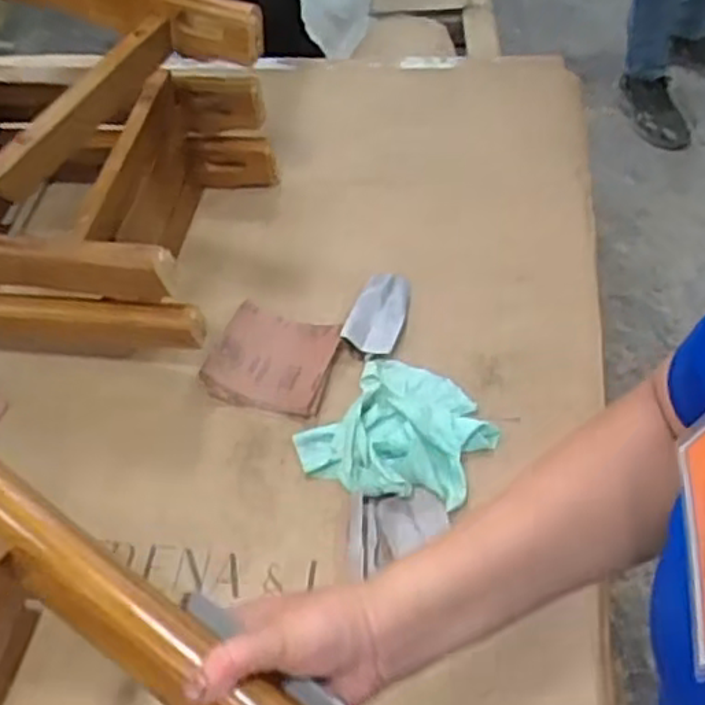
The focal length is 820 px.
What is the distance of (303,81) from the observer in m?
1.203

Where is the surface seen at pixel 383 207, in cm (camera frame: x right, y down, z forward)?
(4.0, -18.9, 106.2)

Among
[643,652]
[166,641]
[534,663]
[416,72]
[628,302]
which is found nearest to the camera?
[166,641]

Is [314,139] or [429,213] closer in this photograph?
[429,213]

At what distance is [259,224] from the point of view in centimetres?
109.8

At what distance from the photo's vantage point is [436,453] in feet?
2.733

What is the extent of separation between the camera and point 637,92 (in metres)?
1.824

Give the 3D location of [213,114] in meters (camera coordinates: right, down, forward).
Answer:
(-0.174, -0.298, 1.020)

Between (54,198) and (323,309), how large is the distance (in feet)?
1.374

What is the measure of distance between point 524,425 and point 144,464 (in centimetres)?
40.8

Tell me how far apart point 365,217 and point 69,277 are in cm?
38.3

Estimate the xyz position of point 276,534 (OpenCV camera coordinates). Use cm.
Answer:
(-7.6, 18.1, 83.4)

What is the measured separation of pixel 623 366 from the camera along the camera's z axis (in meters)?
1.678

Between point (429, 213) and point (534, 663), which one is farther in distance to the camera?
point (429, 213)

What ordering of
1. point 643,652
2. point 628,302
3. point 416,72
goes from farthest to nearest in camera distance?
point 628,302, point 643,652, point 416,72

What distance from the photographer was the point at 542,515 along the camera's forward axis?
46.6 centimetres

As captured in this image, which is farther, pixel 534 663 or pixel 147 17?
pixel 147 17

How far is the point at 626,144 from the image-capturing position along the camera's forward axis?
6.040ft

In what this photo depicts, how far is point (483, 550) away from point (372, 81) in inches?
34.45

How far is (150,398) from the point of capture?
93.9 centimetres

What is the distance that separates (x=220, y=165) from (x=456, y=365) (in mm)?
420

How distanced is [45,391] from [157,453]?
16.5 cm

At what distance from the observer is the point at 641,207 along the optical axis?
181.3 cm
